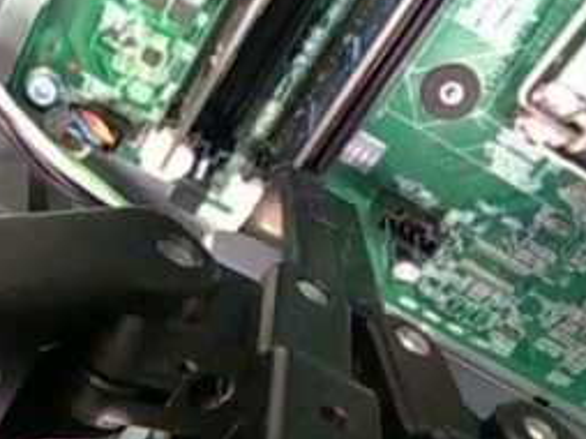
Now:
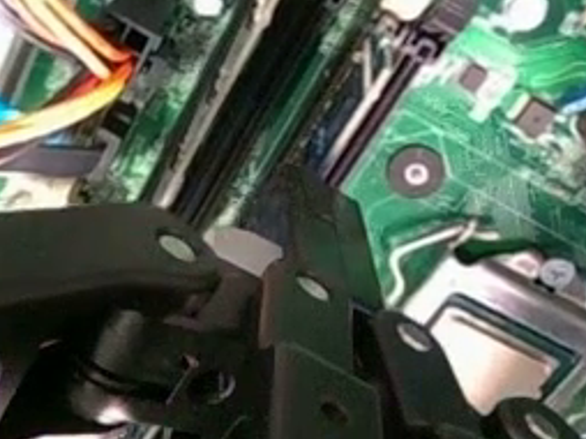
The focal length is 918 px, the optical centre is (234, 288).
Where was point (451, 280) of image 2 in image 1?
out of view
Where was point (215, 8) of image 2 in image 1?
out of view
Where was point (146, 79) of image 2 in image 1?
out of view
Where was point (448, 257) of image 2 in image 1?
out of view
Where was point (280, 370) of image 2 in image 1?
on the gripper
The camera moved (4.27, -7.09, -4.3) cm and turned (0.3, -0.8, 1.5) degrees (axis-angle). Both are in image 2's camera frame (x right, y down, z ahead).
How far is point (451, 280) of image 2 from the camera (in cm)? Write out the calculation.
Match in image 1: out of view, so can't triangulate
Estimated depth ≈ 20.0 cm
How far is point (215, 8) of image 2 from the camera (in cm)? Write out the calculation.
Match in image 1: out of view, so can't triangulate
Estimated depth ≈ 16.7 cm
